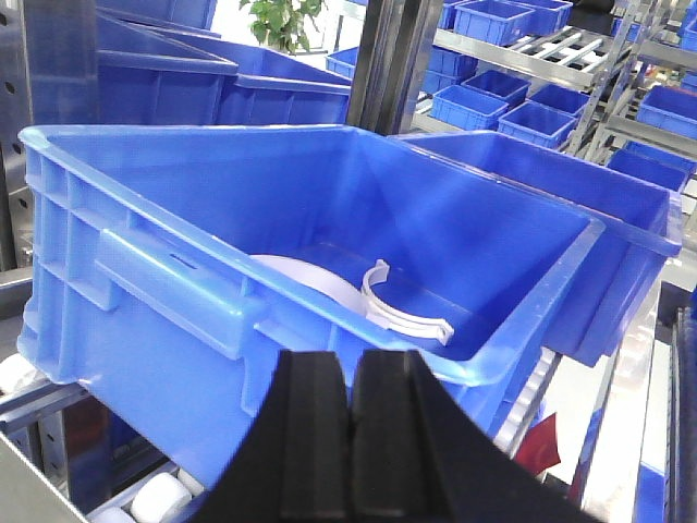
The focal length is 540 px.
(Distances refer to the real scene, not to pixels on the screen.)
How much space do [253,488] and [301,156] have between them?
54.1cm

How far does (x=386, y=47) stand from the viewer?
3.051ft

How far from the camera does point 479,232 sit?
613 mm

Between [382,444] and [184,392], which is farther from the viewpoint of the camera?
[184,392]

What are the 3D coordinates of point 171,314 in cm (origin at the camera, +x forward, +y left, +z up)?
(27.2, 9.0, -3.4)

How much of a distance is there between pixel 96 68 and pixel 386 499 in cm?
45.8

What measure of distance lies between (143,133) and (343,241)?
13.60 inches

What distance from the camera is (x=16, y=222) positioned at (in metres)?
0.478

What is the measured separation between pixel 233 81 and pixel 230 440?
23.48 inches

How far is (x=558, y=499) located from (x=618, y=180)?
38.24 inches

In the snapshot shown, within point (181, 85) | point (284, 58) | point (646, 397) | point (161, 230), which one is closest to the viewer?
point (161, 230)

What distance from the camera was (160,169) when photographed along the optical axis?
433 millimetres

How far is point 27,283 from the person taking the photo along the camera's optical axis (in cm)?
45.7

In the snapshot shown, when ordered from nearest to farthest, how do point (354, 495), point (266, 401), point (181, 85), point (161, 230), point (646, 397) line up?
point (354, 495)
point (266, 401)
point (161, 230)
point (646, 397)
point (181, 85)

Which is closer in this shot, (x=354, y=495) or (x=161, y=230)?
(x=354, y=495)

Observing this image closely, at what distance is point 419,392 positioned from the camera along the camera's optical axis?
9.8cm

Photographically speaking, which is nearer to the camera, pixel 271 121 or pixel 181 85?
pixel 181 85

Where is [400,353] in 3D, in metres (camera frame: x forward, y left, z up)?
(0.117, -0.011, -0.023)

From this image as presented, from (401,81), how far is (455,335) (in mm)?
517

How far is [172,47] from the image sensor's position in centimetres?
80.6

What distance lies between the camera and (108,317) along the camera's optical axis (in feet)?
1.088

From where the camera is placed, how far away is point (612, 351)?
24.64 inches

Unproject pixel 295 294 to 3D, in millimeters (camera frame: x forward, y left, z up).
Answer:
(238, 24, -21)
